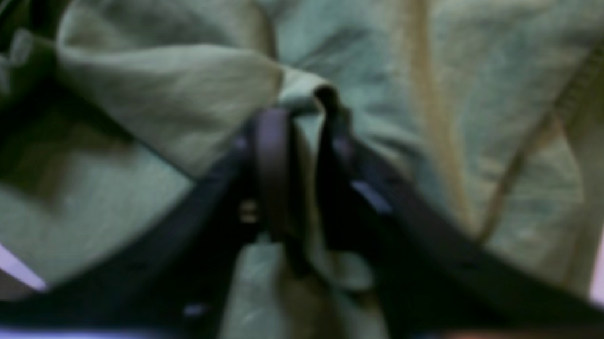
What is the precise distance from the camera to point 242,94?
117 mm

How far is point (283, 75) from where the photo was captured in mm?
119

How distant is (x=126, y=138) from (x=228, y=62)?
0.059m

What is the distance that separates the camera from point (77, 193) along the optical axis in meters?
0.137

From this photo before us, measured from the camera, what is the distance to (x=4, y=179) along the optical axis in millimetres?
142

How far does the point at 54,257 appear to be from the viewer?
13.3 cm

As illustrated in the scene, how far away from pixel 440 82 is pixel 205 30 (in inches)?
3.73

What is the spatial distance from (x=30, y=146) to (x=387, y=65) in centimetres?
15.8

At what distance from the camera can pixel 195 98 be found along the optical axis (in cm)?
11.7

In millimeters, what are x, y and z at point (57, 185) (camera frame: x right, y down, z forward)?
(-107, 7, 139)

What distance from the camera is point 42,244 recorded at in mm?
135

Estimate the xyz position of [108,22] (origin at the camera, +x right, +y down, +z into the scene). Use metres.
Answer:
(-0.083, -0.063, 0.132)

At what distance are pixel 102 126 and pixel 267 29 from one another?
0.085m

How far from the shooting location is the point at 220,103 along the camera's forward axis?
0.117 metres

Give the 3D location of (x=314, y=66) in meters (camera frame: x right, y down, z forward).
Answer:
(0.005, -0.040, 0.120)

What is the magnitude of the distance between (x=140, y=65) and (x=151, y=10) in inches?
1.05

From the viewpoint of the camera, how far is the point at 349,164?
0.088 m
